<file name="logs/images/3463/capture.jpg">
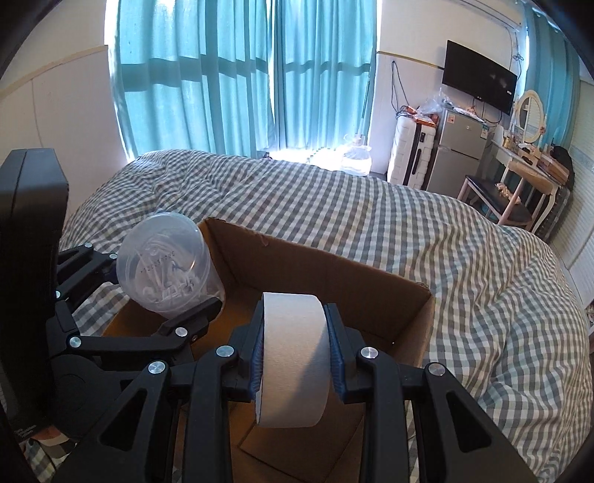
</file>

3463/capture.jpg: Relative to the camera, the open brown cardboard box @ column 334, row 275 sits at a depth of 183 mm.
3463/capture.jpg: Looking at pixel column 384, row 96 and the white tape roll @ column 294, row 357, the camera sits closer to the white tape roll @ column 294, row 357.
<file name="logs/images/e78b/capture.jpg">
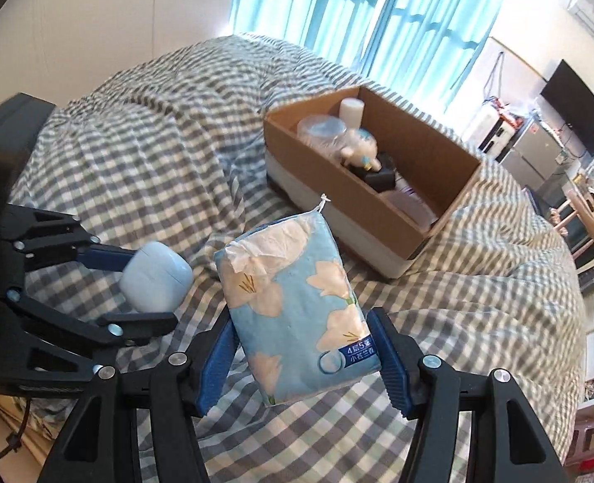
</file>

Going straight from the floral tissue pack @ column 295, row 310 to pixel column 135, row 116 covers 321 mm.
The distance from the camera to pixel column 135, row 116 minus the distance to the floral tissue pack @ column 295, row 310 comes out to 159 mm.
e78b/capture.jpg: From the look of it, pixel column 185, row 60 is 428 mm from the camera.
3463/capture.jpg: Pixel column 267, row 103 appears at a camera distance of 1803 mm.
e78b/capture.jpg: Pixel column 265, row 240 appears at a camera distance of 104 mm.
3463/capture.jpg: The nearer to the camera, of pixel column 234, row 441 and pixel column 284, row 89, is pixel column 234, row 441.
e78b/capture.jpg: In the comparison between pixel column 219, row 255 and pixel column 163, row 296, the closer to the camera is pixel column 219, row 255.
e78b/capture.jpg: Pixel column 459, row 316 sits 210 mm from the camera.
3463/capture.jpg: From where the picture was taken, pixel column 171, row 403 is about 55 mm away.
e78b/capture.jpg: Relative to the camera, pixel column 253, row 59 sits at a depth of 466 mm.
